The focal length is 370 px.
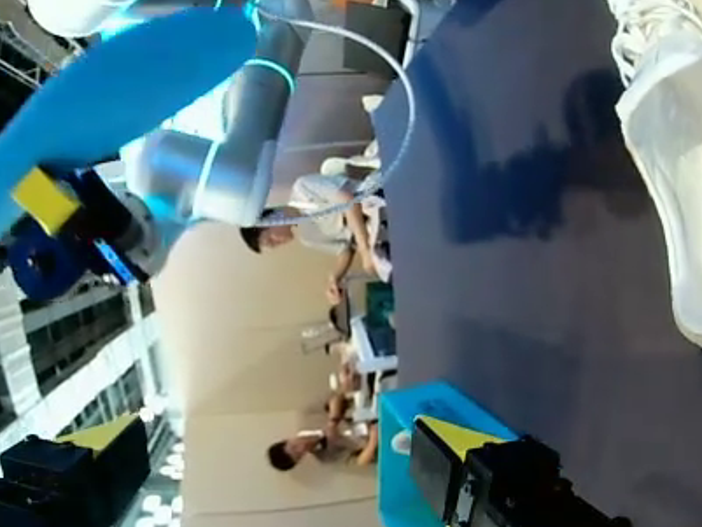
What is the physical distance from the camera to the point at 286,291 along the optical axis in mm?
2376

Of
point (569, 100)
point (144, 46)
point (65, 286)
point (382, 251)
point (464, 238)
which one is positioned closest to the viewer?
point (144, 46)

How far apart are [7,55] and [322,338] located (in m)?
5.896

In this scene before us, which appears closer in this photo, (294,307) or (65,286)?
(65,286)

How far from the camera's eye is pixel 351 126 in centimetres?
206.7

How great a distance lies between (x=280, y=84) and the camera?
0.412 m

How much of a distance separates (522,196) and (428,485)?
42.9cm

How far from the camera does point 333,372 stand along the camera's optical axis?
8.340 feet

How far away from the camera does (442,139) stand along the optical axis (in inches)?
24.80

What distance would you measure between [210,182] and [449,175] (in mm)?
421

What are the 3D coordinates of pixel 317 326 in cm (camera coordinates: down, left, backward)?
(42.1, 21.8, -244.6)

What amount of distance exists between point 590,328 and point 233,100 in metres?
0.475

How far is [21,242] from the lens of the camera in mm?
202

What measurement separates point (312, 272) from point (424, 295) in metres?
1.631

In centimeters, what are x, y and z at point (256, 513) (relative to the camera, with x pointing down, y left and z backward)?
(162.6, 54.3, -194.9)

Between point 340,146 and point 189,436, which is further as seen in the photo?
point 189,436

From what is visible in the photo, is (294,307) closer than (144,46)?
No

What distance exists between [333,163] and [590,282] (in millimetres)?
1762

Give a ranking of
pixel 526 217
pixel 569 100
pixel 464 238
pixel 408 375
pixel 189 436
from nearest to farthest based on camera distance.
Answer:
pixel 569 100 < pixel 526 217 < pixel 464 238 < pixel 408 375 < pixel 189 436

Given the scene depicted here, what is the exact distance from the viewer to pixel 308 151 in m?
2.057

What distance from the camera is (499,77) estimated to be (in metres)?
0.429

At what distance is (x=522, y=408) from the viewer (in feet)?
1.479

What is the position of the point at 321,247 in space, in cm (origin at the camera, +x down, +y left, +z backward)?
(-9.5, 17.9, -224.7)
